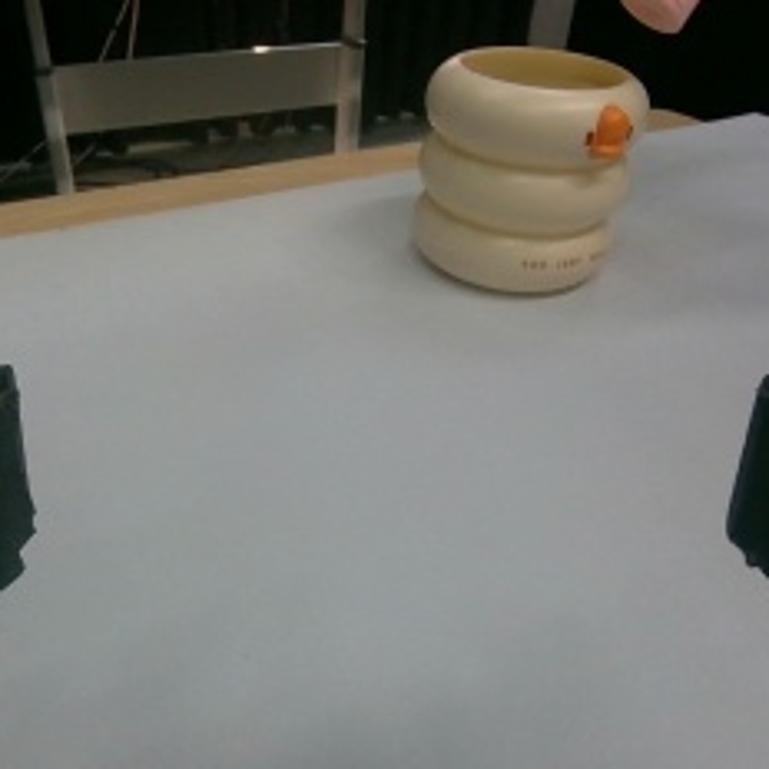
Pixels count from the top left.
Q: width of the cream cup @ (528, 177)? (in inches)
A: 3.9 inches
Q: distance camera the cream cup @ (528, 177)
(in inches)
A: 12.7 inches
